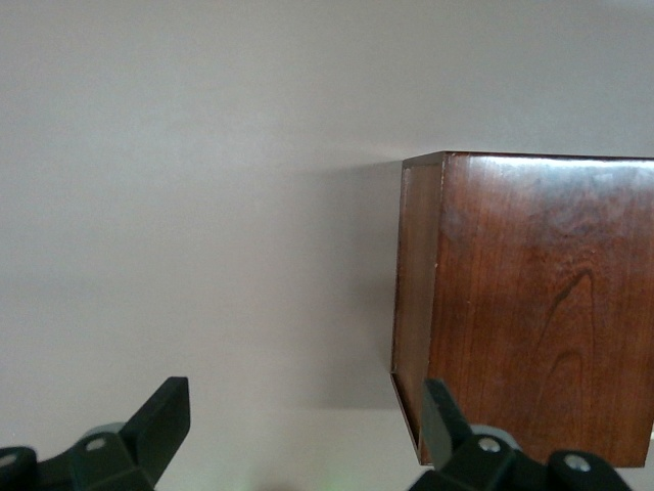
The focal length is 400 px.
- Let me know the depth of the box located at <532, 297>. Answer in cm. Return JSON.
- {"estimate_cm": 40.7}
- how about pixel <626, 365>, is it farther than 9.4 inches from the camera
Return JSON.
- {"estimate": true}
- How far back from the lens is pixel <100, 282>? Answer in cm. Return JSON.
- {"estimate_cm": 62.1}
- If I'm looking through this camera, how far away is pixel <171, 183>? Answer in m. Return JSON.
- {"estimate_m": 0.595}
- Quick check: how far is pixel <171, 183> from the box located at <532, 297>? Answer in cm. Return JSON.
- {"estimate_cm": 50.9}
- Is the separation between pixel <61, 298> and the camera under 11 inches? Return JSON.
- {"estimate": false}
